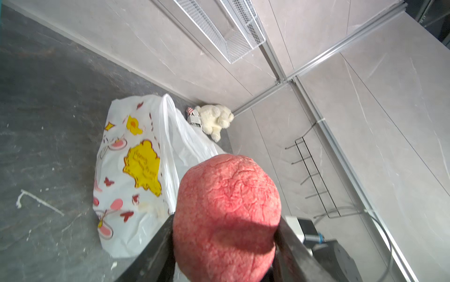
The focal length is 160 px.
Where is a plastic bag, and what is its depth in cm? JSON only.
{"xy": [152, 146], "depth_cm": 25.5}
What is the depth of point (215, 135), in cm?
76.1
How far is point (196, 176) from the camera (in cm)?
8.6
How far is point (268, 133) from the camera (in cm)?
89.7
